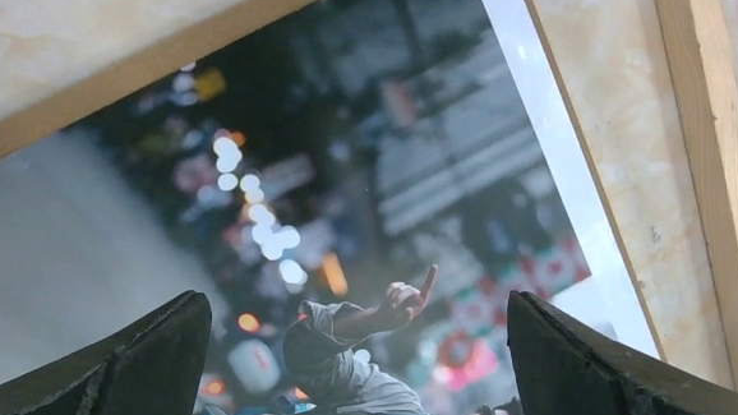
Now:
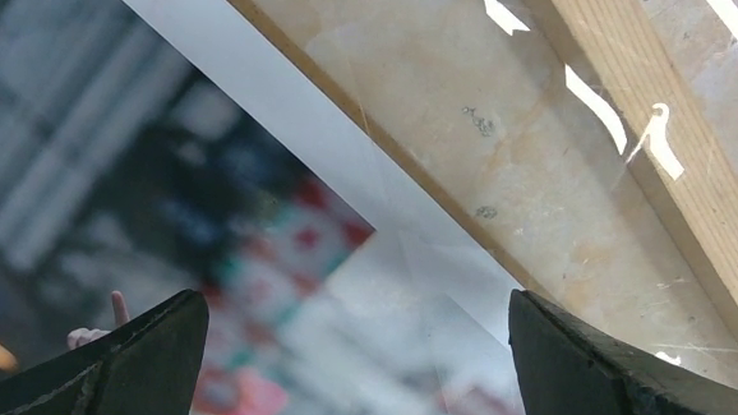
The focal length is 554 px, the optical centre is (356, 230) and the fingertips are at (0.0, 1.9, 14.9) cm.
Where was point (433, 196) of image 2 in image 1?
[625, 265]
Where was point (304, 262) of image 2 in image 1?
[547, 281]
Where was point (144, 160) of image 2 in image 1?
[493, 195]
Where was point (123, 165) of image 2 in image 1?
[480, 193]
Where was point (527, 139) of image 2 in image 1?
[672, 251]
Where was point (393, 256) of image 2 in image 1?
[595, 291]
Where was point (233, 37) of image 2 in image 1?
[569, 150]
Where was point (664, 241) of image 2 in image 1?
[718, 331]
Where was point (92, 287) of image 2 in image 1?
[423, 258]
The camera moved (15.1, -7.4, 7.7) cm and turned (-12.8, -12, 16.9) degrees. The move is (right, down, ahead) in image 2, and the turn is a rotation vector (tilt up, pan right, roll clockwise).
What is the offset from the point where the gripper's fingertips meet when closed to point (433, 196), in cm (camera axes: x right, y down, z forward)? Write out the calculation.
Same point in image 1: (625, 265)
Lens distortion: small
With the camera's turn undone = (625, 265) rotated by (12.8, 12, -16.9) degrees = (776, 24)
Parallax in x = 776 - 433 = 343 px
Pixels from centre = 776 - 356 = 420 px
Depth = (focal length × move right - pixels from centre × move ahead) / parallax = (554 × 15.1 - 420 × 7.7) / 343 = (8365.4 - 3234) / 343 = 5131.4 / 343 = 15.0 cm
Right of the camera = (x - centre x) × depth / focal length = (433 - 356) × 15.0 / 554 = 2.1 cm
Down from the camera = (y - centre y) × depth / focal length = (196 - 230) × 15.0 / 554 = -0.9 cm
From the fingertips = (right, down, depth) - fingertips = (2.1, -0.9, 15.0) - (0.0, 1.9, 14.9) = (2.1, -2.8, 0.1) cm
If I closed now, would that point be between the fingertips? no
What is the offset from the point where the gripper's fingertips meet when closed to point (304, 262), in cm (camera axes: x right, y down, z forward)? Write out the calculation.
Same point in image 1: (547, 281)
Lens distortion: small
With the camera's turn undone = (547, 281) rotated by (12.8, 12, -16.9) degrees = (681, 73)
Parallax in x = 681 - 304 = 377 px
Pixels from centre = 681 - 356 = 325 px
Depth = (focal length × move right - pixels from centre × move ahead) / parallax = (554 × 15.1 - 325 × 7.7) / 377 = (8365.4 - 2502.5) / 377 = 5862.9 / 377 = 15.6 cm
Right of the camera = (x - centre x) × depth / focal length = (304 - 356) × 15.6 / 554 = -1.5 cm
Down from the camera = (y - centre y) × depth / focal length = (262 - 230) × 15.6 / 554 = 0.9 cm
From the fingertips = (right, down, depth) - fingertips = (-1.5, 0.9, 15.6) - (0.0, 1.9, 14.9) = (-1.5, -1.0, 0.7) cm
If I closed now, would that point be between the fingertips? maybe
